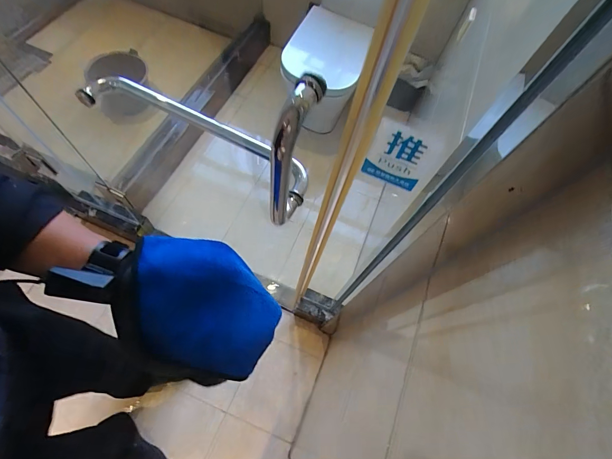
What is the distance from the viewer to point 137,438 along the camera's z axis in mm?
1016

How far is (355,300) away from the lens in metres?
1.219

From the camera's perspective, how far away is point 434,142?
3.395ft

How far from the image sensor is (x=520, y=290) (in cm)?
57.3

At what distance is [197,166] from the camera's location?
5.039ft

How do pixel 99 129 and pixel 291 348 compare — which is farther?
pixel 99 129

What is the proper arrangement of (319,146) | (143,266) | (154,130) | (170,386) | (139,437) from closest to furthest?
(143,266), (139,437), (170,386), (154,130), (319,146)

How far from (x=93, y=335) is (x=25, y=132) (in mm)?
677

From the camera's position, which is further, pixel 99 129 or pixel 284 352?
pixel 99 129

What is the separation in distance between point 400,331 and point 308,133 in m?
1.042

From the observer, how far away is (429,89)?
59.07 inches

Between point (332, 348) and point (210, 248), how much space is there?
3.066ft

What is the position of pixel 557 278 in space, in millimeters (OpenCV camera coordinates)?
(414, 80, 521)

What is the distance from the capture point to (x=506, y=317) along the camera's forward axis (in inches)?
23.79

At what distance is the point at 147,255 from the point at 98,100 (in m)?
1.483

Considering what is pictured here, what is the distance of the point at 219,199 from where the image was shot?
5.085 ft

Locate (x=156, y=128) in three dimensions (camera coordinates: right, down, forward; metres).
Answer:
(-0.681, -0.458, 1.455)

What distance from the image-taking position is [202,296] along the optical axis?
1.307ft

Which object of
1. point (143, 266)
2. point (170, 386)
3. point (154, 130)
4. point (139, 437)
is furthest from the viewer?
point (154, 130)

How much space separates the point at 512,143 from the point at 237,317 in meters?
0.377

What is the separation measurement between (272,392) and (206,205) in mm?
882

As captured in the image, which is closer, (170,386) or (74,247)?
(74,247)

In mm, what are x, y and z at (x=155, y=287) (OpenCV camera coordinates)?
(-179, 69, 381)
